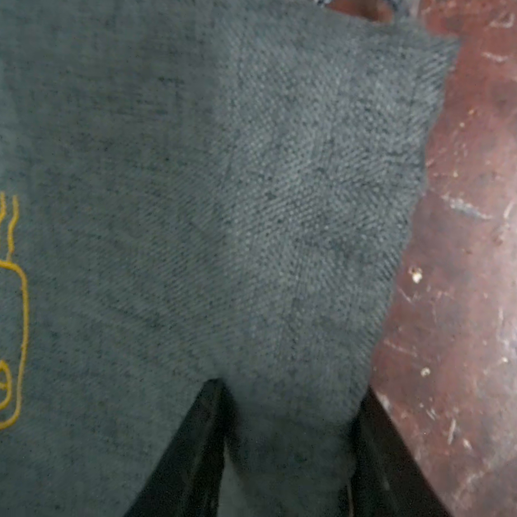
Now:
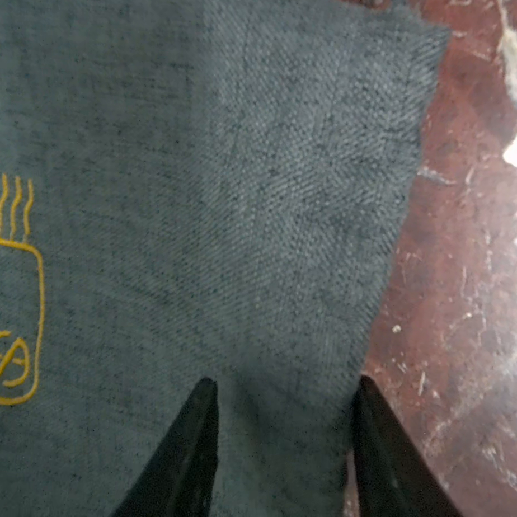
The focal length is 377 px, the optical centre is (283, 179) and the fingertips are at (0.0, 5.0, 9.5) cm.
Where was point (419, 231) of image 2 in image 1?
[452, 268]
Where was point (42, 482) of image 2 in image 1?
[23, 514]
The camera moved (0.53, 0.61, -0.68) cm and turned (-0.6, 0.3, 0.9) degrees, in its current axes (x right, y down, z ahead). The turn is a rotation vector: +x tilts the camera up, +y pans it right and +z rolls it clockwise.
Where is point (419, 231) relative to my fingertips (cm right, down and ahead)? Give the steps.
Same point in image 1: (452, 268)
Lens distortion: small
Corrected for the turn = (452, 268) rotated by (0.6, -0.3, -0.9) degrees = (451, 261)
Shift in x = 451 - 419 = 32 px
Pixels from centre = 451 - 283 = 168 px
Depth = (focal length * move right - pixels from centre * move ahead) / shift = (377 * 0.53 - 168 * (-0.68)) / 32 = (199.81 - (-114.24)) / 32 = 314.05 / 32 = 9.8 cm
Right of the camera = (x - centre x) * depth / focal length = (419 - 283) * 9.8 / 377 = 3.5 cm
Down from the camera = (y - centre y) * depth / focal length = (231 - 179) * 9.8 / 377 = 1.4 cm
From the fingertips = (right, down, depth) - fingertips = (3.5, 1.4, 9.8) - (0.0, 5.0, 9.5) = (3.5, -3.6, 0.3) cm
Between the fingers? no
